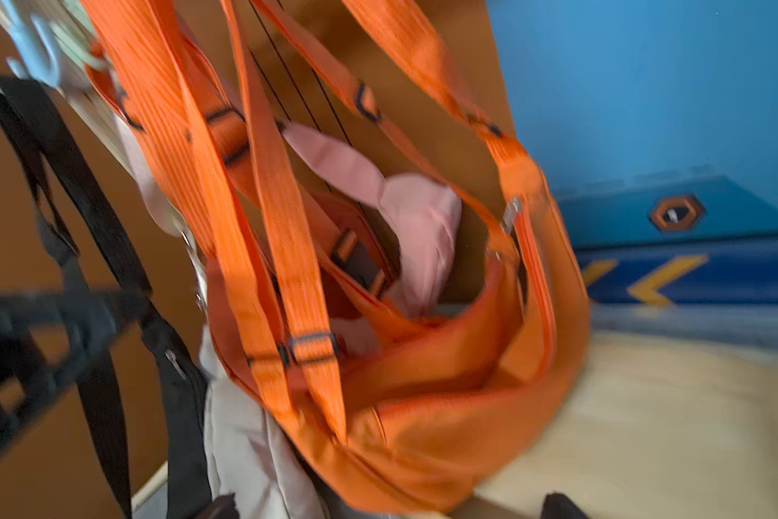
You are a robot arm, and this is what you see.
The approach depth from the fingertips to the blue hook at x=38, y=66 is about 27.8 centimetres.
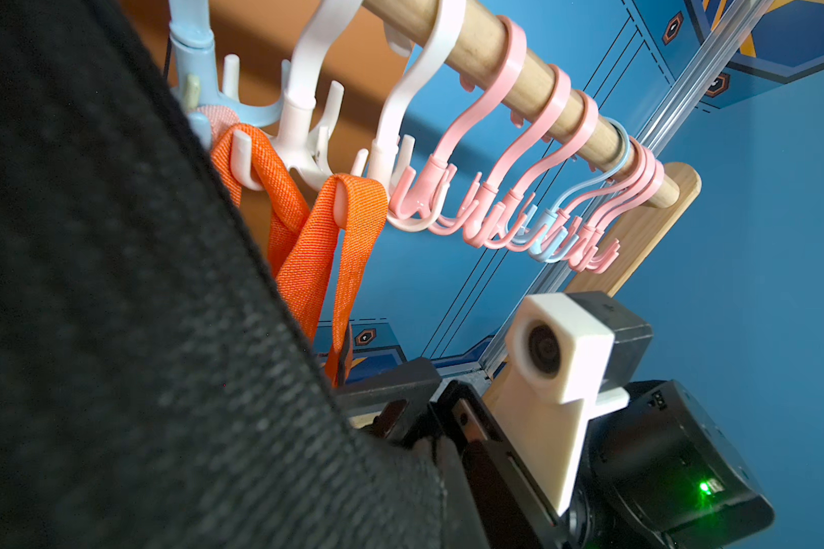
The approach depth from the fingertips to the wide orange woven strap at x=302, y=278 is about 9.4 centimetres.
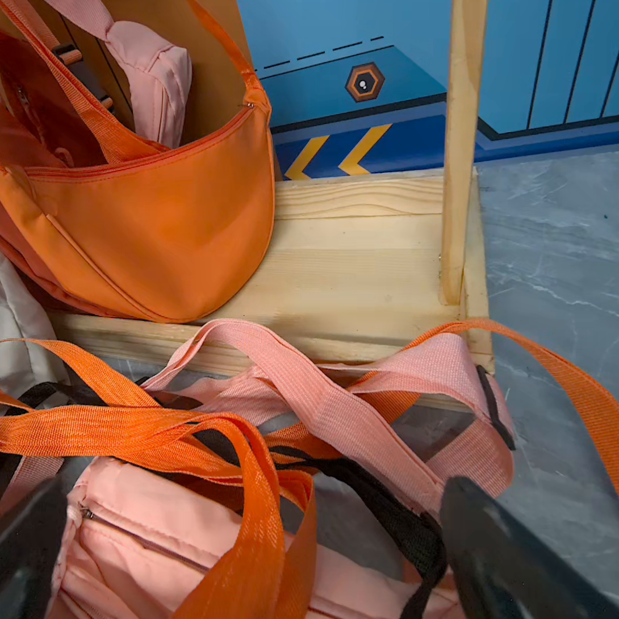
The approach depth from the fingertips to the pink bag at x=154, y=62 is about 40.3 centimetres.
